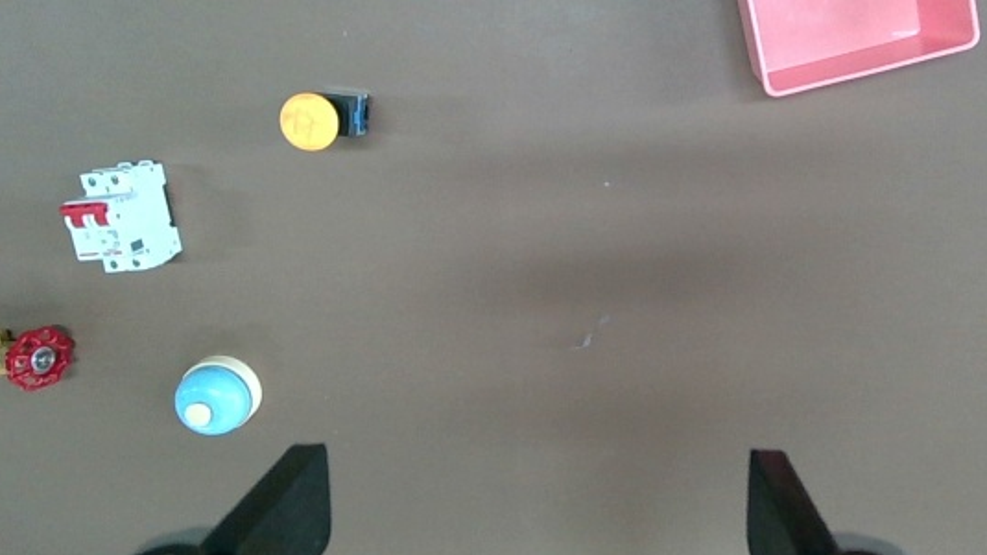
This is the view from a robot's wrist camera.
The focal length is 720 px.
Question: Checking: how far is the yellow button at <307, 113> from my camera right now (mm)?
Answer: Depth: 475 mm.

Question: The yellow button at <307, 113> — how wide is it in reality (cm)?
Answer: Around 3.9 cm across.

